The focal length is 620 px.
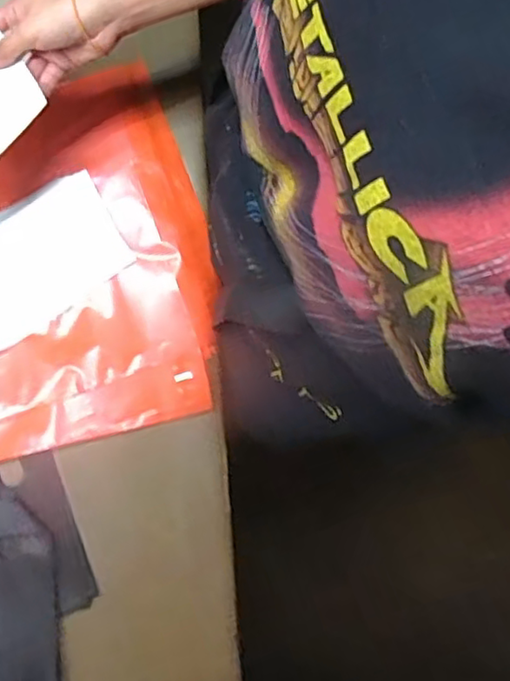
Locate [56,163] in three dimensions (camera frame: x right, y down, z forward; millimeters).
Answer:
(-197, -176, 573)

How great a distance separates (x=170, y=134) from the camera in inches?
23.86

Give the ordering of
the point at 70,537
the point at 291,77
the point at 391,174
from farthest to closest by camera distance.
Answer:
the point at 70,537 → the point at 291,77 → the point at 391,174

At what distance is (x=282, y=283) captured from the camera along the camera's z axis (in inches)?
15.83

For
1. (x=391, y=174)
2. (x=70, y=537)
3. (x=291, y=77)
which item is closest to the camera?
(x=391, y=174)

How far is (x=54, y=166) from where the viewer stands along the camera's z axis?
57.2cm

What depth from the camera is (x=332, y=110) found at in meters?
0.24

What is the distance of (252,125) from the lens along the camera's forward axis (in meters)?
0.33

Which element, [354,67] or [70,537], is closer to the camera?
[354,67]

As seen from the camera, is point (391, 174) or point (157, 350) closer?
point (391, 174)

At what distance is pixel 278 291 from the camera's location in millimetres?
407

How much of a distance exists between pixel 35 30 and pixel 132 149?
195mm

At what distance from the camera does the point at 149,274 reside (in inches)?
23.52

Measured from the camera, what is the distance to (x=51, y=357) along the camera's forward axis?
573 mm

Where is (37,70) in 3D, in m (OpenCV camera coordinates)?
(-0.176, -0.219, 0.448)

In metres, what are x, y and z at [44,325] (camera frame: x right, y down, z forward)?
(-0.199, -0.016, 0.574)

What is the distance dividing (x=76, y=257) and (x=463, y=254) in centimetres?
44.5

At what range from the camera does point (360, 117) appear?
0.741 feet

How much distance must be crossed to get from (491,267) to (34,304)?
0.46 meters

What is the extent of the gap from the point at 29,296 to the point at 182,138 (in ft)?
0.73

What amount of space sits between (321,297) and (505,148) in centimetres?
13.7

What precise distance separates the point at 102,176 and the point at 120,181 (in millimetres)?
18

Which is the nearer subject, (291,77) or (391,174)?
(391,174)
